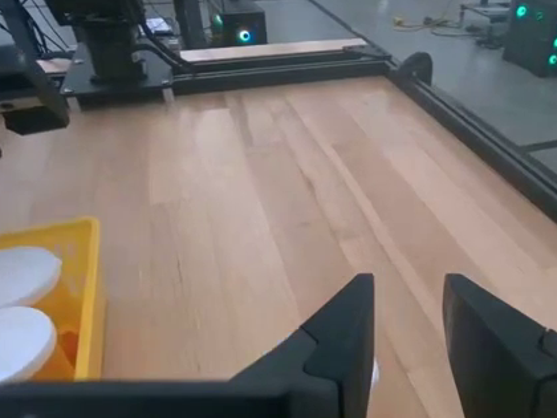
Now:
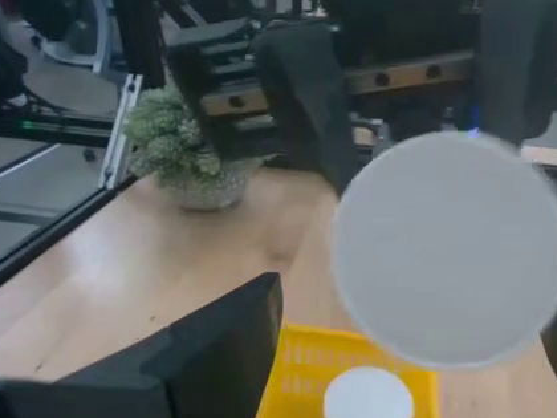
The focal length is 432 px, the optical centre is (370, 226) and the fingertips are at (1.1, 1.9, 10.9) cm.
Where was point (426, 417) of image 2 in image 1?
[82, 274]
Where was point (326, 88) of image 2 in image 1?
out of view
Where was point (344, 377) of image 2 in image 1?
out of view
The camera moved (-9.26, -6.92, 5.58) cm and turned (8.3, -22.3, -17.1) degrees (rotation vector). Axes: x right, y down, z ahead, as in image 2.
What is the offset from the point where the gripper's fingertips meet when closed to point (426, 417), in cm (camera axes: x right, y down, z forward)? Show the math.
Same point in image 1: (82, 274)
Lens distortion: small
Without the rotation = (82, 274) rotated by (-8.3, 22.3, 17.1) degrees = (270, 274)
Parallax in x = 270 - 426 = -156 px
Pixels from centre = 270 - 370 = -100 px
Depth = (focal length * move right - pixels from centre * move ahead) / parallax = (432 * (-9.26) - (-100) * 5.58) / (-156) = (-4000.32 - (-558)) / (-156) = -3442.32 / (-156) = 22.1 cm
Right of the camera = (x - centre x) * depth / focal length = (426 - 370) * 22.1 / 432 = 2.9 cm
Down from the camera = (y - centre y) * depth / focal length = (417 - 226) * 22.1 / 432 = 9.8 cm
Offset = (right, down, depth) - fingertips = (2.9, 9.8, 22.1) - (1.1, 1.9, 10.9) = (1.8, 7.9, 11.2) cm
If I closed now, would that point be between the fingertips? no
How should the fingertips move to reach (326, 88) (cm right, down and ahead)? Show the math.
Same point in image 1: out of view, so can't triangulate
Estimated depth ~ 14.4 cm
Right of the camera = (x - centre x) * depth / focal length = (326 - 370) * 14.4 / 432 = -1.5 cm
Down from the camera = (y - centre y) * depth / focal length = (88 - 226) * 14.4 / 432 = -4.6 cm
Offset = (right, down, depth) - fingertips = (-1.5, -4.6, 14.4) - (1.1, 1.9, 10.9) = (-2.6, -6.5, 3.5) cm
If I closed now, would that point be between the fingertips? no
